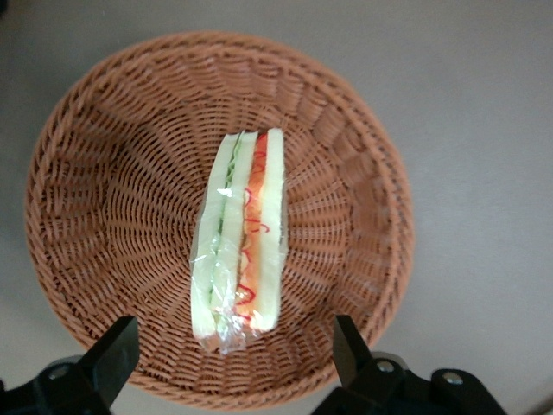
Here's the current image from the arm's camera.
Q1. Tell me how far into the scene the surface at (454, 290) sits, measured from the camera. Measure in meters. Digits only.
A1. 0.303

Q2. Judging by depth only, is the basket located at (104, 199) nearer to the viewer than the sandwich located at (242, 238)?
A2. Nope.

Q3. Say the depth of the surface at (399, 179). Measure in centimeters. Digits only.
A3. 23.1

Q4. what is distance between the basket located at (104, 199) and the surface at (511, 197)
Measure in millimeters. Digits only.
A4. 352

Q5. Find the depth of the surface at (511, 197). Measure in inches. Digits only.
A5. 11.1

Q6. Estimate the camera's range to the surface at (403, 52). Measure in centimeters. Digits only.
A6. 26.4

